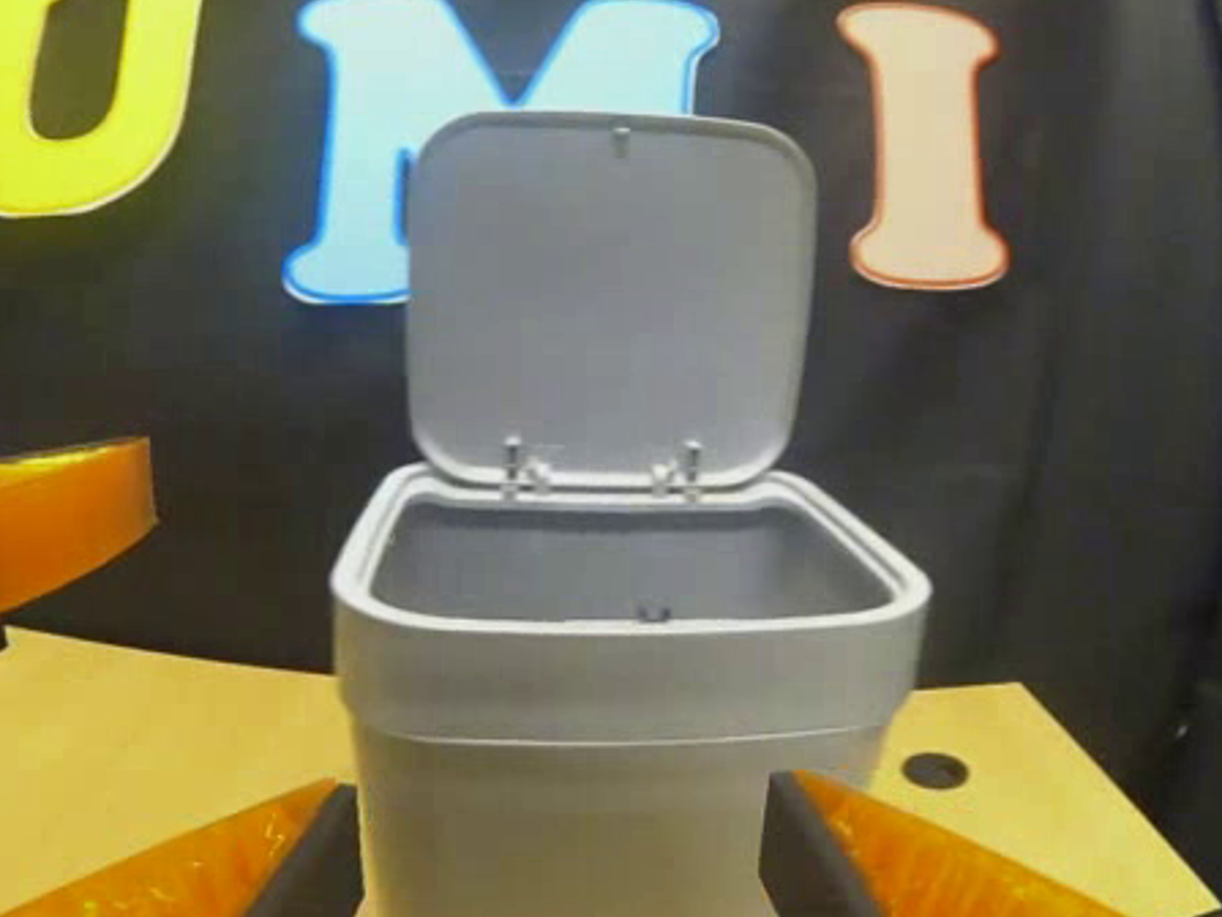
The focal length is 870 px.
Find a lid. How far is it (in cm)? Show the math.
Location: (604, 225)
Endpoints: (410, 296), (808, 308)
Size in pixels = √((808 − 410)² + (308 − 296)²) = 398 px
Physical size ≈ 19.7 cm
Depth = focal length × physical size ÷ size in pixels = 870 × 19.7 ÷ 398 = 43.1 cm
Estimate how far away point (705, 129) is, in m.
0.387
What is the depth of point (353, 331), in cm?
68.0
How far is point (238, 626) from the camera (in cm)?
71.7
